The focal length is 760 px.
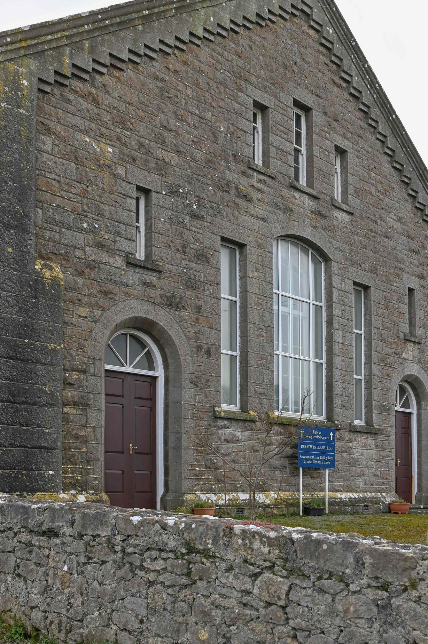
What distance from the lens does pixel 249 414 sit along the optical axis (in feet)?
43.1

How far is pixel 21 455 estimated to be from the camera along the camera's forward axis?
31.1 ft

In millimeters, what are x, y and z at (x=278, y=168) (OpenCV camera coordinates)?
(1243, -2951, 14727)

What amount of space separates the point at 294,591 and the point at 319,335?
11180 millimetres

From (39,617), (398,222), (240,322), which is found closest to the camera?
(39,617)

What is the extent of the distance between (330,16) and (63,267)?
32.6 ft

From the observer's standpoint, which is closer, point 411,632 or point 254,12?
point 411,632

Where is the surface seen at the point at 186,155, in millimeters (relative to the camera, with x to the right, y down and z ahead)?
(-460, -2779, 12858)

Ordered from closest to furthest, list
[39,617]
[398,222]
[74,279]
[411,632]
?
[411,632], [39,617], [74,279], [398,222]

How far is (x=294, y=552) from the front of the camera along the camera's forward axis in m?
4.57

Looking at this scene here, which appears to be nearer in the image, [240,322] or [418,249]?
[240,322]

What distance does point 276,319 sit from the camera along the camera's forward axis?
566 inches

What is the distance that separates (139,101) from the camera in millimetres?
12297

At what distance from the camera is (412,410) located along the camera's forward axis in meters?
18.2

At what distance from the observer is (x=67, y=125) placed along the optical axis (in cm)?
1108

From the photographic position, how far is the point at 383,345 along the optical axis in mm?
16831

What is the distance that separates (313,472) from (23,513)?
8.63 meters

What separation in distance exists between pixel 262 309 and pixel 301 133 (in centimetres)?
438

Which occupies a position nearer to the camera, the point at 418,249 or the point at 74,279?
the point at 74,279

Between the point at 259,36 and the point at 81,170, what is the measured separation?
5.79 meters

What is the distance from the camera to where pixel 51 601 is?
20.2 ft

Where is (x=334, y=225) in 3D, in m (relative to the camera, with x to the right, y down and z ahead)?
(2.52, -2.02, 15.88)

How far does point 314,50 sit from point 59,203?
27.1 feet
